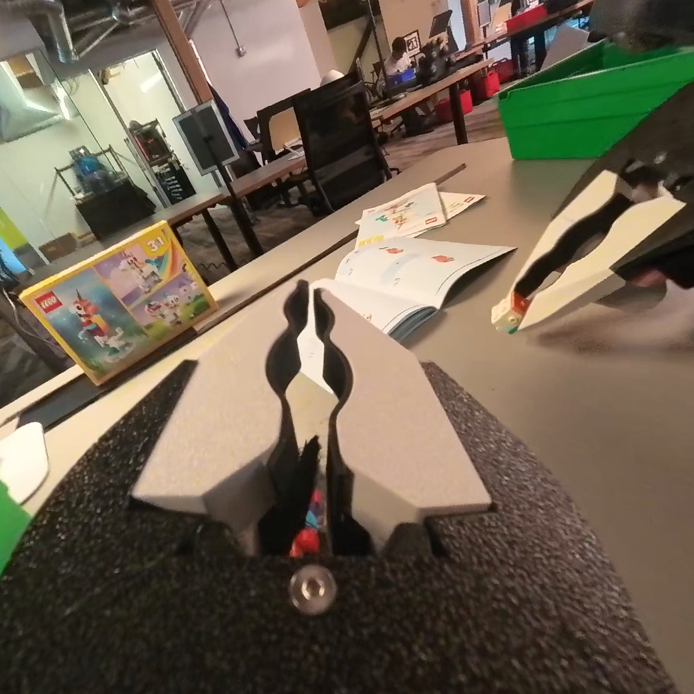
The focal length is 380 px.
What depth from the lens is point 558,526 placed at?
6.6cm

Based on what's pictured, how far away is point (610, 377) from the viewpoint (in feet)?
0.798

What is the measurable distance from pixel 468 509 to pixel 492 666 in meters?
0.023

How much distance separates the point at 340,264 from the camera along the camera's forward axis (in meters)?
0.483

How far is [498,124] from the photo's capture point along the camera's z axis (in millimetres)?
4161

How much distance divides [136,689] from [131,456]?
0.122ft

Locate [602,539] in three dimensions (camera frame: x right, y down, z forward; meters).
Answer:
(0.108, 0.082, 0.180)

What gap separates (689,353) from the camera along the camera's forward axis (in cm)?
24.0

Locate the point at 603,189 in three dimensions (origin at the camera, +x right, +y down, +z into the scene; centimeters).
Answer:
(15.6, -9.9, 24.6)

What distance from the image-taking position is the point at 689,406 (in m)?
0.215

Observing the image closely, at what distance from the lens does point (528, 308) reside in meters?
0.259

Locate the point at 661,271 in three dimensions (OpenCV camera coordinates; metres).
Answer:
(0.167, -0.042, 0.220)

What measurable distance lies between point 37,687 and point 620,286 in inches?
10.71

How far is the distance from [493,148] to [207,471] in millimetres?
816

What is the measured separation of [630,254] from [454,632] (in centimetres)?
22.8

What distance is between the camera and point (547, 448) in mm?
219

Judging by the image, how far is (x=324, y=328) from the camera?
4.62 inches

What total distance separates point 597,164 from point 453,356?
157 mm
